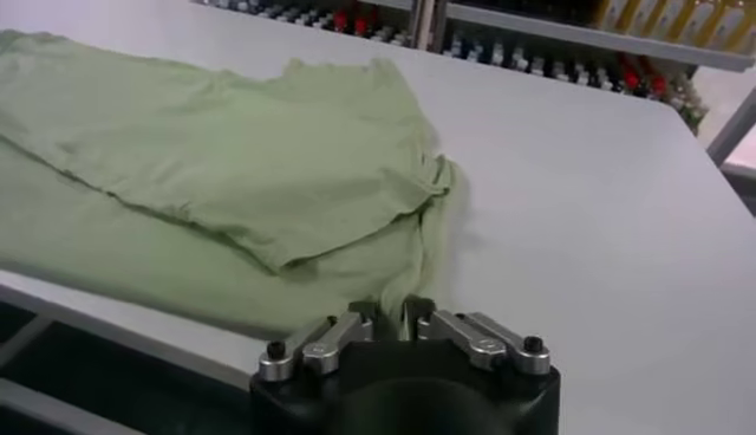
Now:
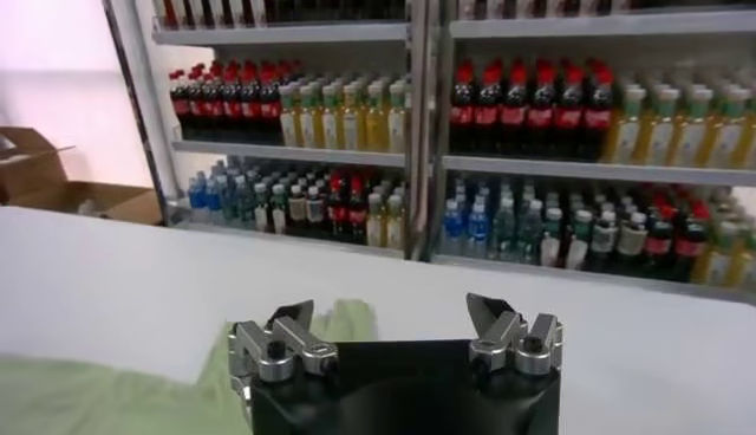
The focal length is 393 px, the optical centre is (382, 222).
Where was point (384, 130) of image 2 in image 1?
out of view
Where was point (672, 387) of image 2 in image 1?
[594, 127]
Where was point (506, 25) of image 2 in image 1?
out of view
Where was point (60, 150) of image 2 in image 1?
out of view
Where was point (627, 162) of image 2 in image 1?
[610, 30]
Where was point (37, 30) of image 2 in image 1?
out of view
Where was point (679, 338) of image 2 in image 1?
[607, 110]
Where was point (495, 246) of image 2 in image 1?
hidden
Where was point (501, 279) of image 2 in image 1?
[494, 69]
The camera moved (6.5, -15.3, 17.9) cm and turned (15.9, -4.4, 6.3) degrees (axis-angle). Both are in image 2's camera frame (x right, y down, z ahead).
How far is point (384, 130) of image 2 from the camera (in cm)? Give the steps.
Match in image 1: out of view, so can't triangulate
Depth ≈ 119.0 cm
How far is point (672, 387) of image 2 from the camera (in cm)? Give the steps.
Match in image 1: (594, 127)
Lens distortion: small
Corrected for the turn = (594, 127) rotated by (-15.9, 4.4, -6.3) degrees = (620, 212)
Shift in y = 212 − 387 = -175 px
Pixels from centre = 212 − 222 = -10 px
Depth = (focal length × move down − pixels from centre × move ahead) ÷ shift = (393 × (-15.3) − (-10) × 17.9) ÷ (-175) = (-6012.9 − (-179)) ÷ (-175) = -5833.9 ÷ (-175) = 33.3 cm
